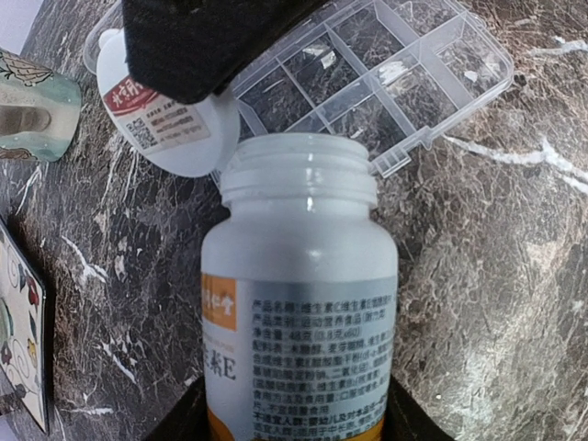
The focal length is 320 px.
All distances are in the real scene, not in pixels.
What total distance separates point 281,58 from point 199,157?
9.9cm

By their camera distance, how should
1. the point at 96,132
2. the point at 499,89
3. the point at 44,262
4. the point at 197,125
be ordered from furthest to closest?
the point at 44,262 → the point at 96,132 → the point at 499,89 → the point at 197,125

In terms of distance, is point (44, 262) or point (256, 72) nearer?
point (256, 72)

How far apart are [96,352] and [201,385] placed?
0.175 m

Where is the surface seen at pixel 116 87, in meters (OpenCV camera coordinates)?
(-0.039, -0.031, 0.061)

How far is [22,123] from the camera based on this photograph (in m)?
0.145

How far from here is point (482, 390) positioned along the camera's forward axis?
0.102 meters

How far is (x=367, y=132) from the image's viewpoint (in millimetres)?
124

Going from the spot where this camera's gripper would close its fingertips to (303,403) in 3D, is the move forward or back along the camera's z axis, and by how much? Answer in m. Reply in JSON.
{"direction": "back", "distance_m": 0.039}

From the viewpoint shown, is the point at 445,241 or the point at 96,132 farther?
the point at 96,132

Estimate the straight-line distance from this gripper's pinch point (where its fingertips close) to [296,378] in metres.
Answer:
0.046

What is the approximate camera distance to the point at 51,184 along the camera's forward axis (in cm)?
21.9

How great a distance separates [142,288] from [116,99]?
134 millimetres

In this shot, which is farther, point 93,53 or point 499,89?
point 93,53

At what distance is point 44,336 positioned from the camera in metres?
0.199

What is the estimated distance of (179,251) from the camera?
0.524ft

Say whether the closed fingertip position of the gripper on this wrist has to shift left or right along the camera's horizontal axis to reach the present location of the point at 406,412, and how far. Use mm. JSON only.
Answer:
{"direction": "right", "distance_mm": 26}

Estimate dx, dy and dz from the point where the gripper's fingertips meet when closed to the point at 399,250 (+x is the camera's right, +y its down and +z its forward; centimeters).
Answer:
(4.2, -4.3, 2.7)

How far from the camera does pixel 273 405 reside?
54 mm

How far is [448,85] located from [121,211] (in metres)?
0.190

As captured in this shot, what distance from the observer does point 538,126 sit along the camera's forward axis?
0.314ft

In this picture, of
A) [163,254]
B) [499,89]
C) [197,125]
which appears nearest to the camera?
[197,125]

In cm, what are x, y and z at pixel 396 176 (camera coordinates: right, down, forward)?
(4.4, -1.8, 12.0)

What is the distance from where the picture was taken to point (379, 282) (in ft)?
0.200

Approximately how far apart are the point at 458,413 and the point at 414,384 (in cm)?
2.7

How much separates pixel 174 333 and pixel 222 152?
13.5 centimetres

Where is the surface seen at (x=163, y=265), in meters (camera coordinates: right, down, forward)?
(-0.068, 0.024, 0.164)
